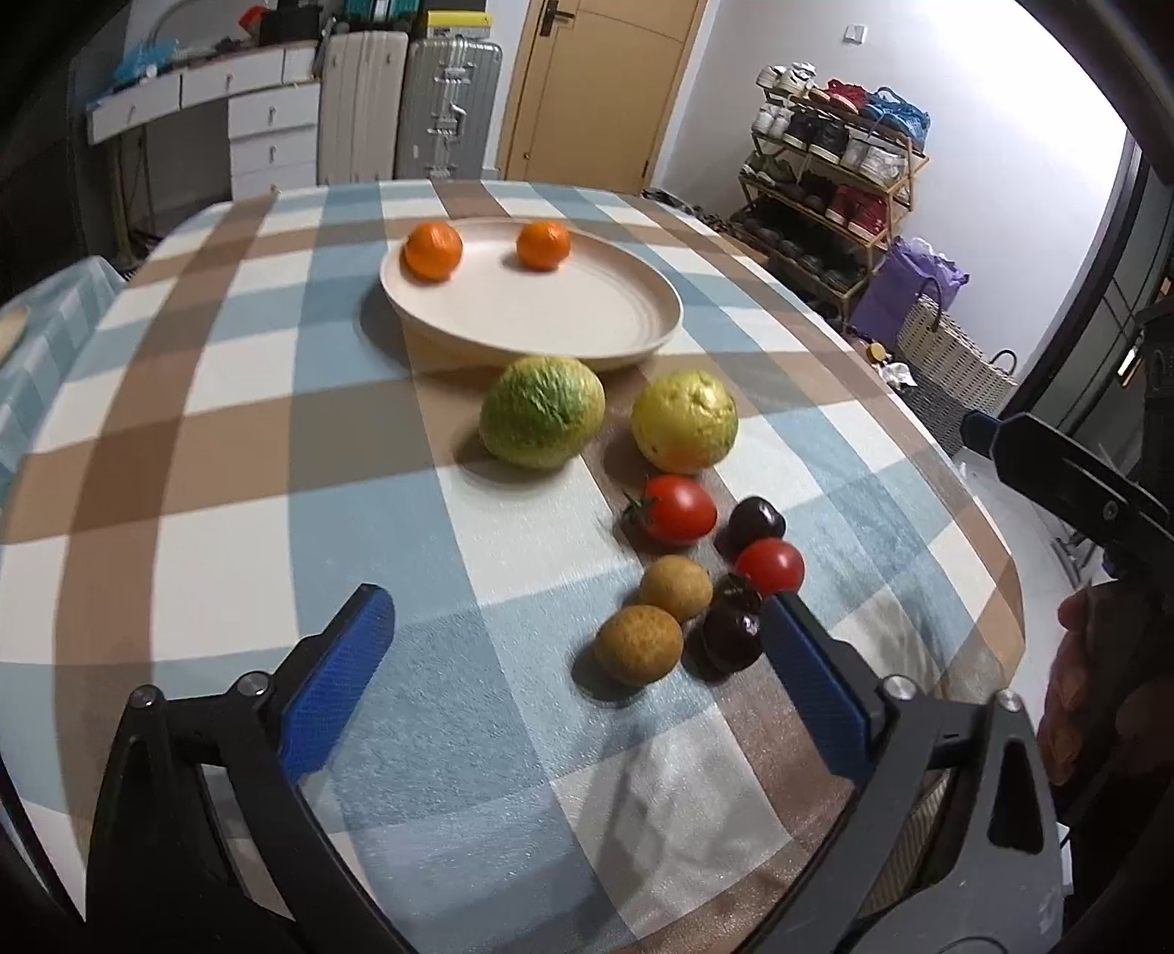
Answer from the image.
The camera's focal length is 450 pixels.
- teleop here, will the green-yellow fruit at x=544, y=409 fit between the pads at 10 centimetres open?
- Yep
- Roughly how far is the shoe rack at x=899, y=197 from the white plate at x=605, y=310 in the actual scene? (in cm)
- 181.8 centimetres
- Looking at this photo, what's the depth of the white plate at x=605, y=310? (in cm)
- 34.4 centimetres
